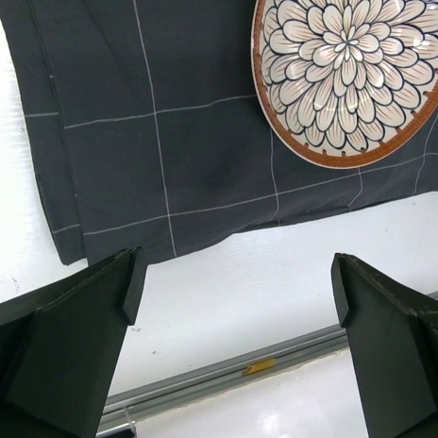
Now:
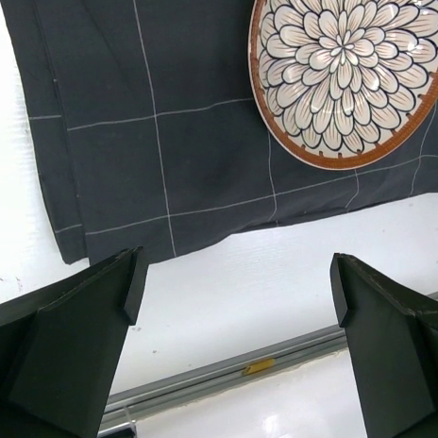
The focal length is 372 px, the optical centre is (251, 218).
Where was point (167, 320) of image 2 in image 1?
[167, 321]
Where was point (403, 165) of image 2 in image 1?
[407, 163]
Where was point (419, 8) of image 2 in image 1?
[426, 2]
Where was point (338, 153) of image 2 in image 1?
[341, 151]
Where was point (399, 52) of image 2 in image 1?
[405, 48]
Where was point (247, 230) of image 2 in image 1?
[249, 230]
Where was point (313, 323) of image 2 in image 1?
[314, 323]
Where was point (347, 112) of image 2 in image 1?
[351, 110]
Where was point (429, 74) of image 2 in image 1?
[434, 70]
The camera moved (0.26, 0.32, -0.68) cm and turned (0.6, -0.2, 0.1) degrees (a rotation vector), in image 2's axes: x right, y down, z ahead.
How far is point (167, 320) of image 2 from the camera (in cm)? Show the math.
Match in image 1: (167, 321)
Lens distortion: small
Without the rotation = (167, 321) rotated by (-0.6, 0.2, -0.1) degrees = (168, 325)
Disparity in y = 325 - 320 = 5 px, too small to triangulate
Estimated depth ≈ 38.9 cm
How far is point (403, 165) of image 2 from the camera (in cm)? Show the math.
Match in image 1: (407, 163)
Lens distortion: small
Without the rotation = (407, 163) rotated by (-0.6, 0.2, -0.1) degrees = (408, 167)
Disparity in x = 408 - 403 = 5 px, too small to triangulate
Estimated depth ≈ 40.6 cm
